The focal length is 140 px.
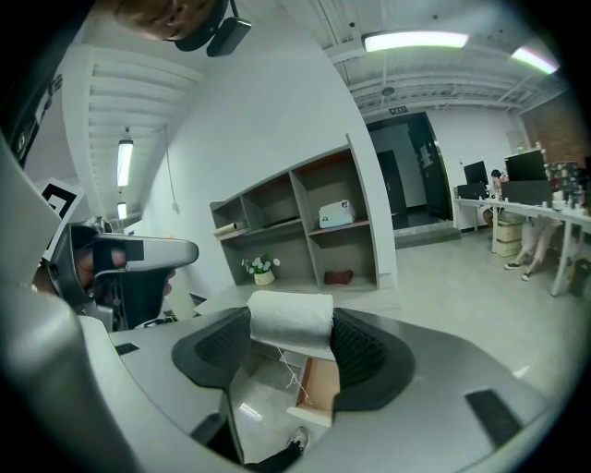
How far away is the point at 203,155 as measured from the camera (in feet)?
3.00

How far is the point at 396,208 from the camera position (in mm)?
2892

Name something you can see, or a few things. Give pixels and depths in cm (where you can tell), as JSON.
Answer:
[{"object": "loose thread", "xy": [289, 369]}, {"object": "open drawer", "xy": [320, 387]}, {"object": "white roll", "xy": [291, 316], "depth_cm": 8.6}]

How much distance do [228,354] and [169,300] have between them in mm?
1799

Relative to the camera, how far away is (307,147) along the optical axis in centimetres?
58.2

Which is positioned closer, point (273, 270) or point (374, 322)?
point (374, 322)

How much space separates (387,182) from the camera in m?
2.85

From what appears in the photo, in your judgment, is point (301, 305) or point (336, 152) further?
point (336, 152)

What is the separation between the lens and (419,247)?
2.12 meters

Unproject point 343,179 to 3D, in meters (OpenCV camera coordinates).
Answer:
(0.218, -0.255, 0.551)

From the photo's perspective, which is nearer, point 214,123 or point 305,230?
point 305,230

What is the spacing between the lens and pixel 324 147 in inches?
21.64

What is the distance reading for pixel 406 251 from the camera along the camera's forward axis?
216.0cm

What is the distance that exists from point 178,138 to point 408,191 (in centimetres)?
428.4

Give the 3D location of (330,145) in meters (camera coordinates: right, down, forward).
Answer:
(0.163, -0.413, 0.537)

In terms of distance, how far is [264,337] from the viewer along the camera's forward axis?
3.50 inches

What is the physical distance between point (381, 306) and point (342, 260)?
291mm
